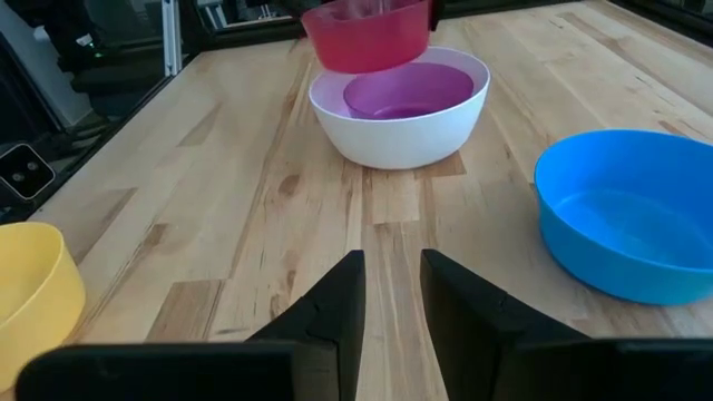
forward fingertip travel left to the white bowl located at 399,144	0.20 m
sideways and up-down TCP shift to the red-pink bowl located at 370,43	0.00 m to the left, 0.07 m up
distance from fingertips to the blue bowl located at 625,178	0.23 m
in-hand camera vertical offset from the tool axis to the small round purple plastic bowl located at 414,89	0.03 m up
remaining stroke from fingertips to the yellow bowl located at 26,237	0.13 m
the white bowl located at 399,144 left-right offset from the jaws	0.02 m to the right
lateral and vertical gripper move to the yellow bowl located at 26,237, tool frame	0.25 m to the left, 0.06 m down
